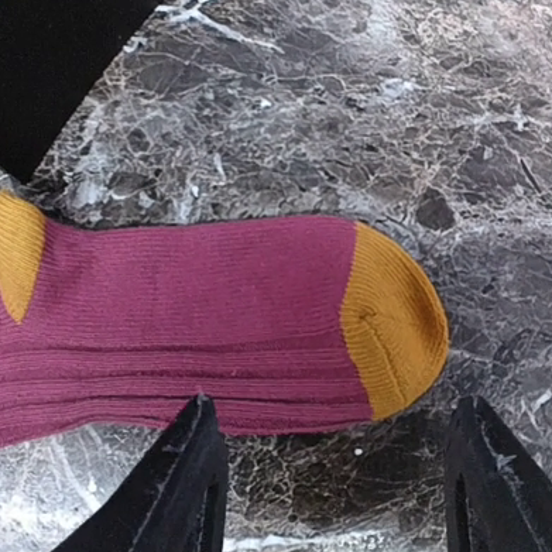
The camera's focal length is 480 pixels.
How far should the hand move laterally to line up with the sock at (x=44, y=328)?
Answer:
left 10.2 cm
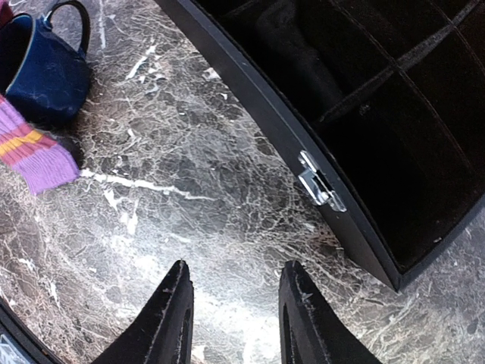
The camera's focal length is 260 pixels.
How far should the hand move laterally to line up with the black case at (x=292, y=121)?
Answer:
right 2.2 cm
